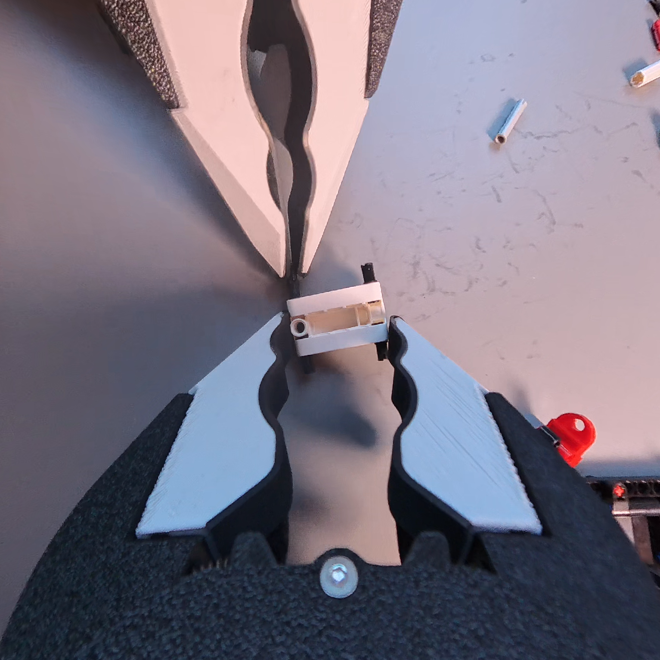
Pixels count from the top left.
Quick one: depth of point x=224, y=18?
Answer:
Approx. 0.094 metres
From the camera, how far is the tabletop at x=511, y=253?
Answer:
Approx. 0.169 metres
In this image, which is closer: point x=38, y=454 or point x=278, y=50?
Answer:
Point x=38, y=454
